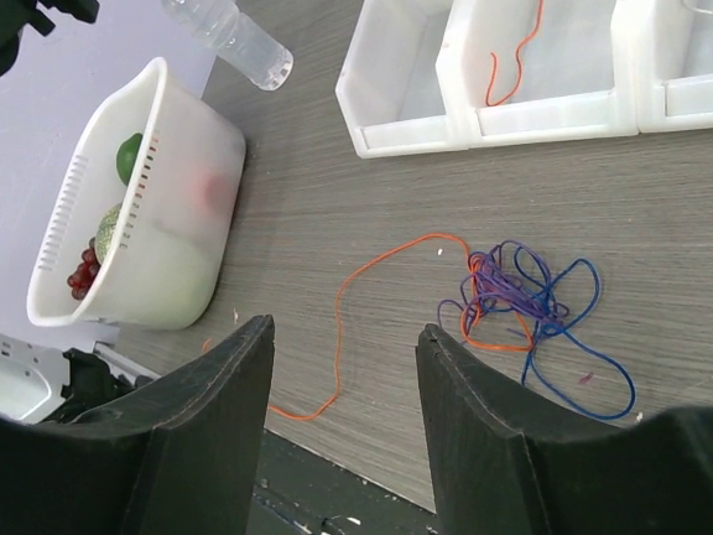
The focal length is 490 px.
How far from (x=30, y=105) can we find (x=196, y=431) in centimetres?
85.3

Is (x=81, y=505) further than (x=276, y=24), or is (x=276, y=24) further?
(x=276, y=24)

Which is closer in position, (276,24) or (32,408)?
(32,408)

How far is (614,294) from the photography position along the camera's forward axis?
299 mm

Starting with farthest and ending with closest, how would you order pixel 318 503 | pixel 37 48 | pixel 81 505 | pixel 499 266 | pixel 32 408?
1. pixel 37 48
2. pixel 32 408
3. pixel 318 503
4. pixel 499 266
5. pixel 81 505

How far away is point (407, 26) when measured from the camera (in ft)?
1.55

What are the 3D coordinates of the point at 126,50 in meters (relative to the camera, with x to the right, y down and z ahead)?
(-0.392, -0.371, 0.823)

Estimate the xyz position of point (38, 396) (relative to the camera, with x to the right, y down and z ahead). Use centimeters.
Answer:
(-30.8, 12.5, 46.1)

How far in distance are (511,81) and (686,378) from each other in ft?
0.83

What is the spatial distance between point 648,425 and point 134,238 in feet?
1.76

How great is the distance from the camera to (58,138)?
29.96 inches

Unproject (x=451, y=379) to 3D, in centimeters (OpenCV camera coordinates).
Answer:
(1.9, 2.3, 9.8)

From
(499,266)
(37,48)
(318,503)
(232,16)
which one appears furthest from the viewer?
(37,48)

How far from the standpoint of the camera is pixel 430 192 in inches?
16.77

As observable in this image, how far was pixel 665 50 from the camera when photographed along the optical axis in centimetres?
27.5

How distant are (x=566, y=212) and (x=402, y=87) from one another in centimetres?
22.2

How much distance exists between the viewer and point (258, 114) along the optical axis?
0.69m

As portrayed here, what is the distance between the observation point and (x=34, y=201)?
74.3 centimetres

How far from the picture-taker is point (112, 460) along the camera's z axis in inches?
1.98

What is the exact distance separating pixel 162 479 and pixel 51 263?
74.1cm

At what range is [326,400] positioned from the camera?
1.414ft

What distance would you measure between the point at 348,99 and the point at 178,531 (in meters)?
0.41

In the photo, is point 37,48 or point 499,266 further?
point 37,48
